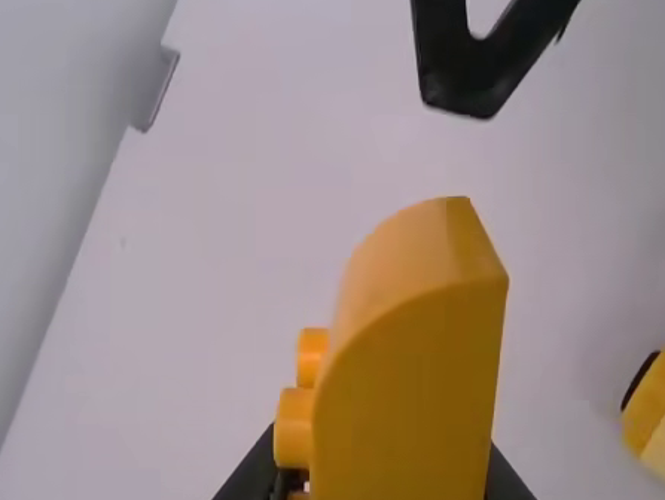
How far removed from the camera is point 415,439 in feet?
0.200

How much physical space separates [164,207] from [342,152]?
153 millimetres

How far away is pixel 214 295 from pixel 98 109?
0.201 meters

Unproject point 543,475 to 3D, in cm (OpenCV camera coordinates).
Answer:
(8.6, 9.1, 23.2)

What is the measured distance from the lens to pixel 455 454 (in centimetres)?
6.1

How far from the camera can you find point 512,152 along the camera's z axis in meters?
0.261

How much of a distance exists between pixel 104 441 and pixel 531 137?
1.114 ft

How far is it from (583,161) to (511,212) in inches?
1.48

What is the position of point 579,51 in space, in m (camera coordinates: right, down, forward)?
(0.110, -0.088, 0.250)

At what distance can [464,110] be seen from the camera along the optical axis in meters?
0.108

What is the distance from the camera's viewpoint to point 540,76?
0.848ft

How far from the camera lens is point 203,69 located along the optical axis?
0.410m

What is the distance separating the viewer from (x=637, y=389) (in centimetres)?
19.3

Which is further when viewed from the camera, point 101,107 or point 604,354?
point 101,107

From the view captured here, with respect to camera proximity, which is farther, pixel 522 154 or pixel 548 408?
pixel 522 154

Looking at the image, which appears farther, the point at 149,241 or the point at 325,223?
the point at 149,241

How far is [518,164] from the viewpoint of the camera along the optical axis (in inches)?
10.17

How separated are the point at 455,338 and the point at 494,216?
214mm

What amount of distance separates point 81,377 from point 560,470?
0.344 metres

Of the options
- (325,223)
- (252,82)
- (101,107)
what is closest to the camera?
(325,223)

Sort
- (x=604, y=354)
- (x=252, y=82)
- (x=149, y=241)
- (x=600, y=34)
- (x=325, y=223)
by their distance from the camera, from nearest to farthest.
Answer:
(x=604, y=354)
(x=600, y=34)
(x=325, y=223)
(x=252, y=82)
(x=149, y=241)

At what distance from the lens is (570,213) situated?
24.1 cm

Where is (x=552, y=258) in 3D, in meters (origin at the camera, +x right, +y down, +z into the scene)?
(0.094, 0.003, 0.243)
